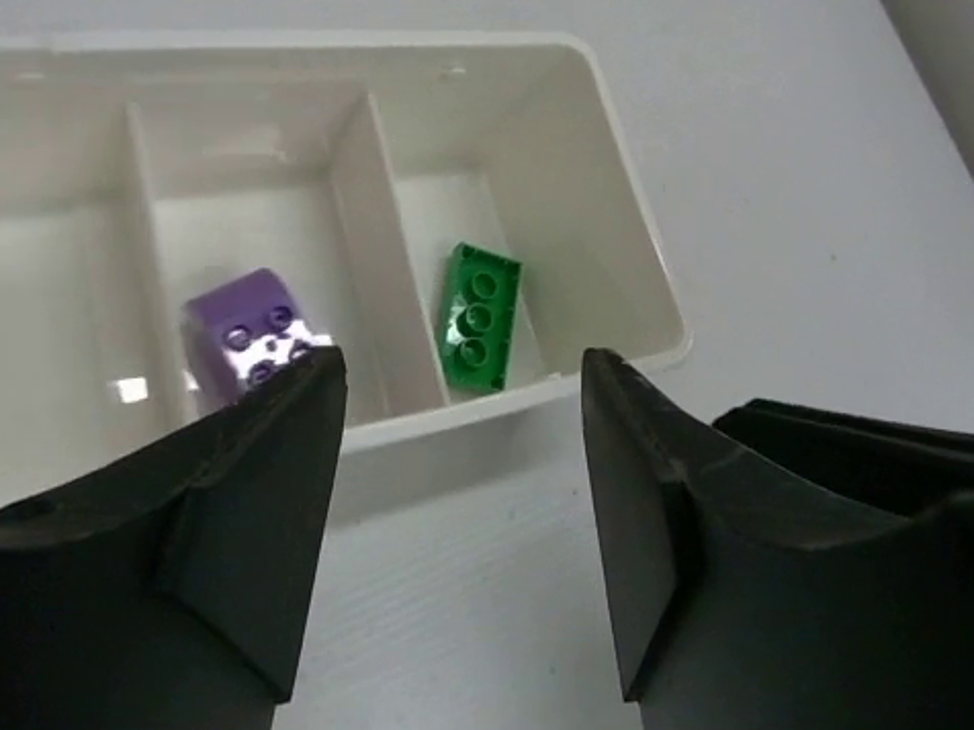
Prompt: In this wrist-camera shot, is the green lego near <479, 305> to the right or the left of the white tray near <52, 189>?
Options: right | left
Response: right

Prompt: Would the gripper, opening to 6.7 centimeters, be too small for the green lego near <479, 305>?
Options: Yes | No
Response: No

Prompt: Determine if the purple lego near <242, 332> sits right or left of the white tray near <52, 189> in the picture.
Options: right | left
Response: right

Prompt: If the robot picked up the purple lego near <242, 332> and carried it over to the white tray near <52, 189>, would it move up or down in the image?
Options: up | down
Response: up

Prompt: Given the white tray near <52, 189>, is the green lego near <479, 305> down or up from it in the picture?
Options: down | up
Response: down

